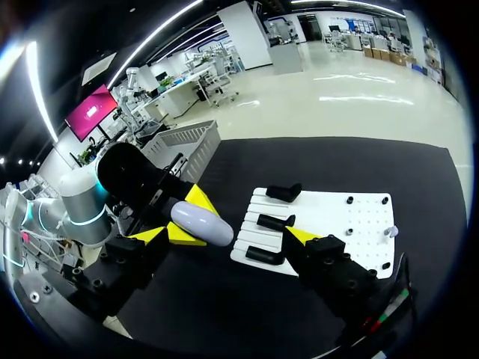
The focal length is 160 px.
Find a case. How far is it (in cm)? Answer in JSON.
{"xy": [203, 223], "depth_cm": 11.3}
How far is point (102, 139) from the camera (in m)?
1.78
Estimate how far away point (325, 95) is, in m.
1.88
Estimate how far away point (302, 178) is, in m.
0.31
